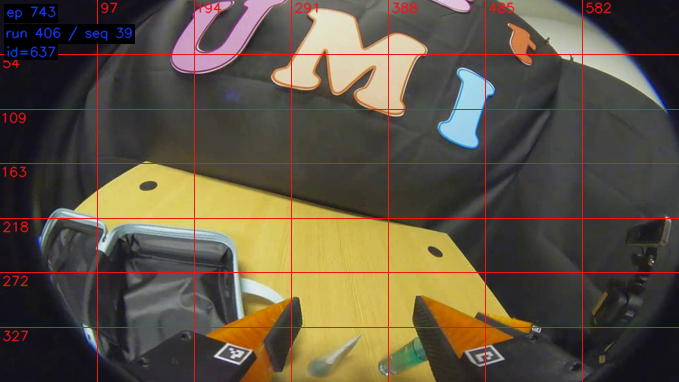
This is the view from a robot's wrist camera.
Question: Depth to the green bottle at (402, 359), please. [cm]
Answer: approximately 17.8 centimeters

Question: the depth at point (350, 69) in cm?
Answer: approximately 44.2 centimeters

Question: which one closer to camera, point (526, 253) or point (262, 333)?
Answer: point (262, 333)

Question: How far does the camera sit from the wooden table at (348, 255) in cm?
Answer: approximately 47.0 centimeters

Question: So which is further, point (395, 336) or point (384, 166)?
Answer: point (384, 166)

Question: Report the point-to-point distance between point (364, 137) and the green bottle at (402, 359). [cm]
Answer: approximately 51.7 centimeters

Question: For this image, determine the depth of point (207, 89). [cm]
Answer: approximately 42.8 centimeters

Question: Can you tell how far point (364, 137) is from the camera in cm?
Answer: approximately 53.1 centimeters

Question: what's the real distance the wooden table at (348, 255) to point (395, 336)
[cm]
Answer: approximately 22.9 centimeters

